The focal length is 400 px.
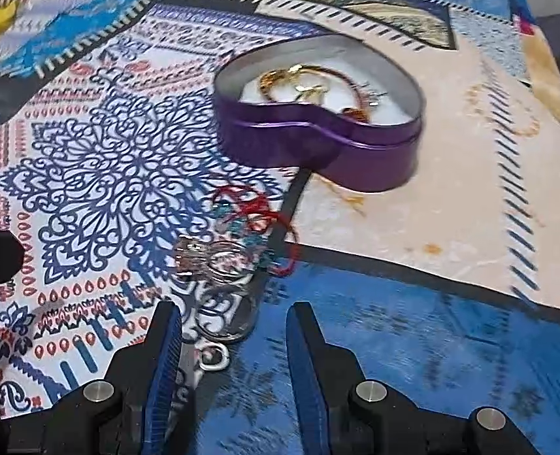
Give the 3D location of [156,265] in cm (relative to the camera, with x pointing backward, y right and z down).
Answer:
(-15.1, -4.7, 1.5)

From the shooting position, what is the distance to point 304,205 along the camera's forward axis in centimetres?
16.8

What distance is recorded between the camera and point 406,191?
0.175 m

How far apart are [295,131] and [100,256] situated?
0.097 m

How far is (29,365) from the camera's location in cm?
11.5

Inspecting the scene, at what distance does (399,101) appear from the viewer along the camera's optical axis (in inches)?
7.24

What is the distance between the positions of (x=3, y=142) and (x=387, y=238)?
0.191m

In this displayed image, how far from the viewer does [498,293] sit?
137mm

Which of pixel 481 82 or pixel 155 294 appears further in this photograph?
pixel 481 82

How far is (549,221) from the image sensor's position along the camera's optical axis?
0.163 m

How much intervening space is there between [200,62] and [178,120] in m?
0.064

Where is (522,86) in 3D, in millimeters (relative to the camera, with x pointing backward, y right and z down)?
(-266, 197, -108)

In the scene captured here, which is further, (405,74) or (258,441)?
(405,74)

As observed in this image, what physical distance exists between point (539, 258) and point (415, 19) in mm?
237

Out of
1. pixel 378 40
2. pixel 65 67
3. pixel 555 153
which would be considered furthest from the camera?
pixel 378 40

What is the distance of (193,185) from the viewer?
179mm

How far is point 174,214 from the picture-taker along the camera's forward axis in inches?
6.57
